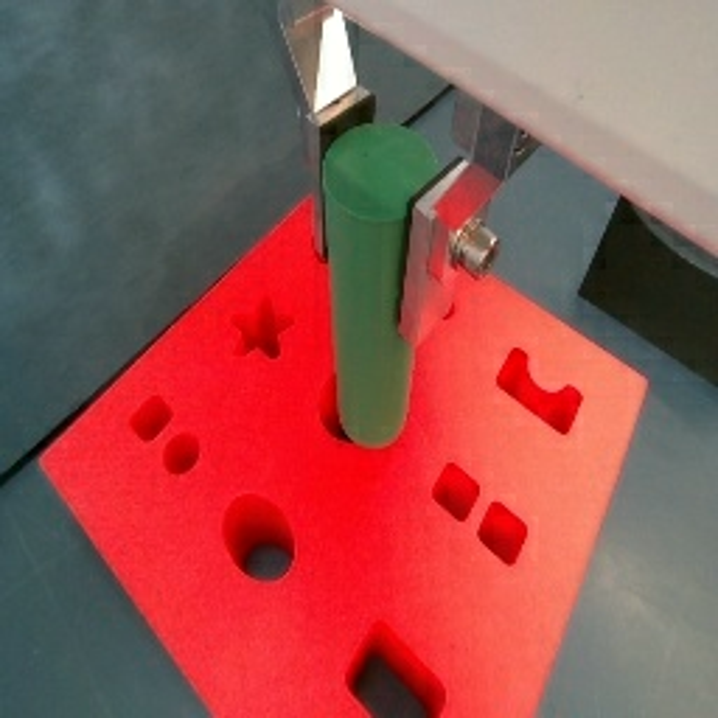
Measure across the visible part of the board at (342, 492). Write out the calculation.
Real span ≈ 24.2 cm
Edges: (105, 393), (576, 590)
Span in pixels = √((576 - 105)² + (590 - 393)²) = 511 px
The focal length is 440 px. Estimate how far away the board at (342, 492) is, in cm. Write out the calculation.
Depth = focal length × real span / span in pixels = 440 × 24.2 / 511 = 20.8 cm
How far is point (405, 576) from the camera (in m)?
0.191
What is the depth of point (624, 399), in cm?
23.4
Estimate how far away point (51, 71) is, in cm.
27.5
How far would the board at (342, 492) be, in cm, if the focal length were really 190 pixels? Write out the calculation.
Depth = focal length × real span / span in pixels = 190 × 24.2 / 511 = 9.0 cm
